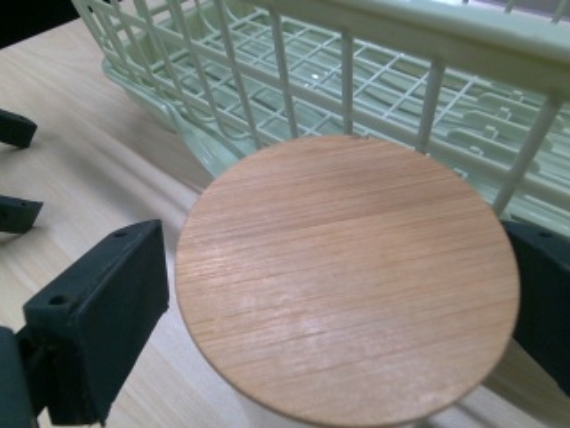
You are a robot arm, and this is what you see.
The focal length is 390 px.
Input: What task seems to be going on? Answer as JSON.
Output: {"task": "gripping a container with a round wooden lid"}
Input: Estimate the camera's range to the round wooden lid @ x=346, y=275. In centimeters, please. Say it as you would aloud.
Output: Seven centimetres
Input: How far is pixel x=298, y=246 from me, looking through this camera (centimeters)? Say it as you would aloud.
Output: Eight centimetres
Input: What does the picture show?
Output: A container with a round wooden lid sits between dark gripper fingers on a light wood-look surface, next to a pale green rack.
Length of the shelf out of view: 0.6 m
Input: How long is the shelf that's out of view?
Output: 0.6 m
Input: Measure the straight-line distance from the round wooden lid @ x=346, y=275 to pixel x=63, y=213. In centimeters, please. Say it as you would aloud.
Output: Twenty-five centimetres
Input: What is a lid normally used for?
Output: Covering a container
